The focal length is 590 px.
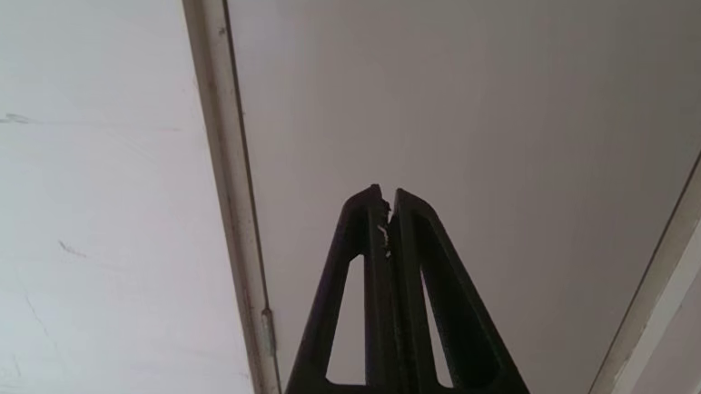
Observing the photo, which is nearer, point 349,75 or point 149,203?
point 349,75

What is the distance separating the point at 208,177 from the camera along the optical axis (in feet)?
2.264

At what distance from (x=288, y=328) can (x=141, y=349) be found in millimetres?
241

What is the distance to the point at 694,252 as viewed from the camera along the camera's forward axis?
0.701 metres

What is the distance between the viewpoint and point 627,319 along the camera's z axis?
806 mm

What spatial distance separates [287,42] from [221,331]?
0.455 metres

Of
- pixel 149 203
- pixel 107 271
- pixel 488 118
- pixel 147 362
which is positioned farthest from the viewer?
pixel 147 362

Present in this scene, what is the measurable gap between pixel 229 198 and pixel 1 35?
296 millimetres

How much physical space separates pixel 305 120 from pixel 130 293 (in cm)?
38.3

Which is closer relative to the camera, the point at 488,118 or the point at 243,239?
the point at 488,118

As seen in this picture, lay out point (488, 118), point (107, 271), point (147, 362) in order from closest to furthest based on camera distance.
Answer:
point (488, 118) → point (107, 271) → point (147, 362)

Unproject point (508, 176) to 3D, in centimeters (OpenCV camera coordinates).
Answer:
(18.0, -2.3, 68.3)

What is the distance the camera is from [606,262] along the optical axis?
2.454ft

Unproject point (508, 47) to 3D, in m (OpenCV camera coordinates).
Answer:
(0.154, -0.146, 0.594)

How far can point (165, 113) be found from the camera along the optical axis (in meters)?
0.642

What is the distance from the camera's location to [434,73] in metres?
0.617

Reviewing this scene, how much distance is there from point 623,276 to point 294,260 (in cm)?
42.8

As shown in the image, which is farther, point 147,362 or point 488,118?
point 147,362

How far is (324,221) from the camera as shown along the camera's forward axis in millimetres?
749

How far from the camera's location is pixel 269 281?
0.834m

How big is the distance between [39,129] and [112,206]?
123mm

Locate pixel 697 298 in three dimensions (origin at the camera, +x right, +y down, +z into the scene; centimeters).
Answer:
(42.4, 12.4, 72.2)

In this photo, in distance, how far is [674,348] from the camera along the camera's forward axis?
0.780m
